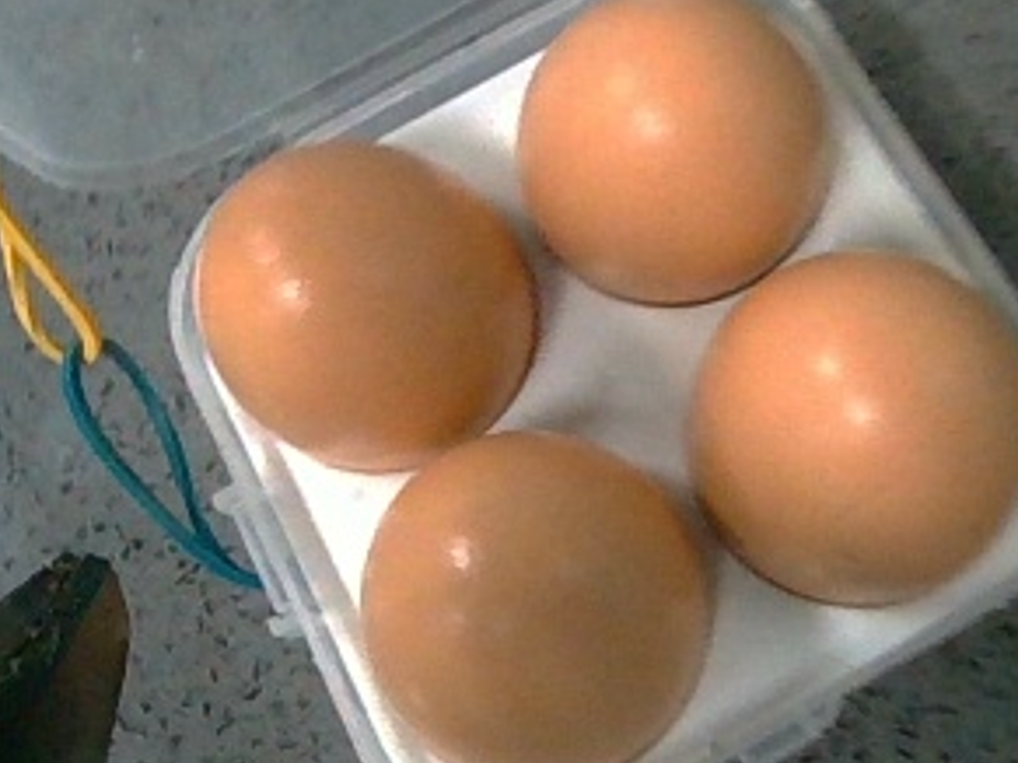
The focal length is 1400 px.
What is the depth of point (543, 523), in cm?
15.2
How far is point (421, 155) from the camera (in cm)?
19.4
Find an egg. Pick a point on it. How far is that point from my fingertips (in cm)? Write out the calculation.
Where the fingertips would meet: at (660, 603), depth: about 10.0 cm
Egg: at (536, 586), depth: about 14.9 cm
Ahead = object depth - fingertip depth = 14.9 - 10.0 = 4.9 cm
Right of the fingertips: about -0.9 cm
Down from the fingertips: about 0.9 cm
Total distance = sqrt(ahead^2 + right^2 + down^2) = sqrt(4.9^2 + (-0.9)^2 + 0.9^2) = 5.1 cm
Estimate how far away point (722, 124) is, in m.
0.165
